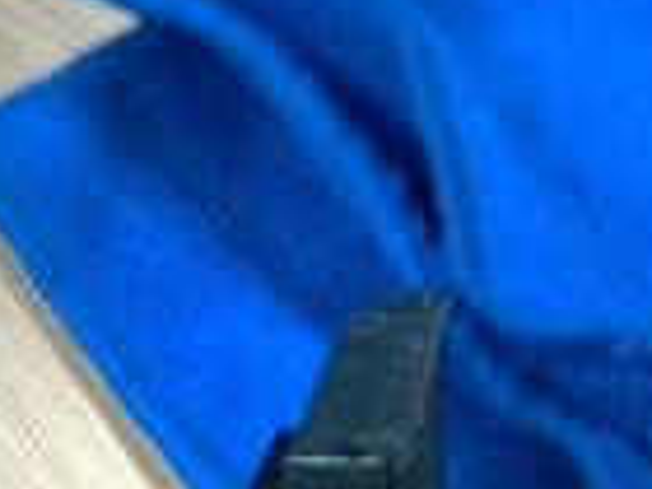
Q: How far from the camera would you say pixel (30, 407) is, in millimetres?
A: 173
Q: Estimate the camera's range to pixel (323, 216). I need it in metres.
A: 0.160
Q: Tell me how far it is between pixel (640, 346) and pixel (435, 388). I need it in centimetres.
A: 3.3
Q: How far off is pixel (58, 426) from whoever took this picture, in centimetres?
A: 16.9
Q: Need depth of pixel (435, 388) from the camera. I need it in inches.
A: 3.3
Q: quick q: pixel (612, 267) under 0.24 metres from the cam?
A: Yes
